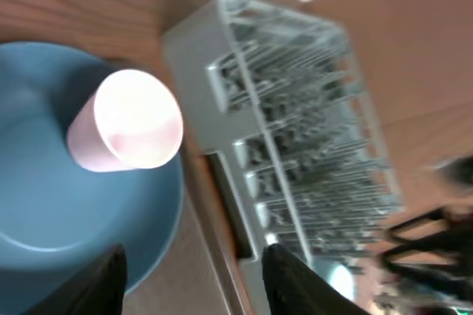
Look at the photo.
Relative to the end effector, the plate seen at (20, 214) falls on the left.
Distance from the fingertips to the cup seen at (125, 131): 18.1 centimetres.
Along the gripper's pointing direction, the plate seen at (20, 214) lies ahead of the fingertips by 10.8 centimetres.
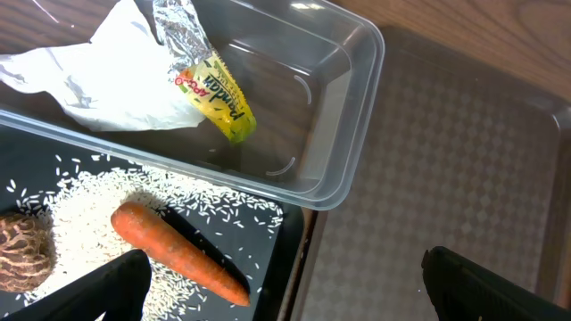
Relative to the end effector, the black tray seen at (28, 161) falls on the left.
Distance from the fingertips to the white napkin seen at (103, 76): 22.5 centimetres.
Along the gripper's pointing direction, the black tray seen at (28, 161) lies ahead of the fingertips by 13.4 centimetres.
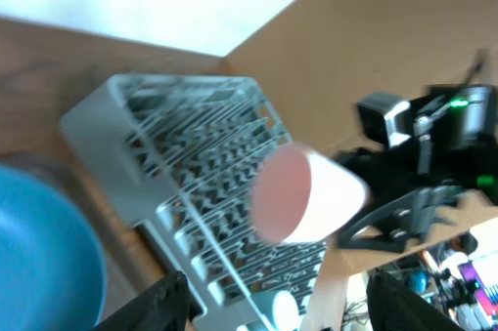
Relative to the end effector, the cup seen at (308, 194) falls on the right.
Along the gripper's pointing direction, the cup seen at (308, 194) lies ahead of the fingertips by 12.0 centimetres.
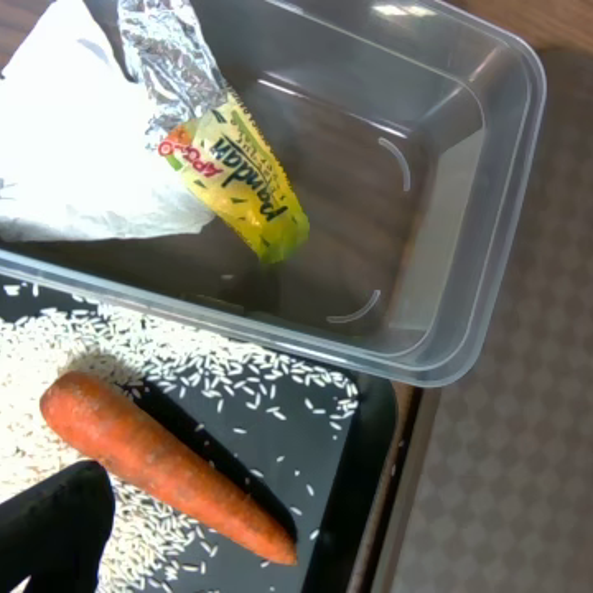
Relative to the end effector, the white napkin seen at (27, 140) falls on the left.
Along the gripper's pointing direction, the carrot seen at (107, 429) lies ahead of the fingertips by 10.3 centimetres.
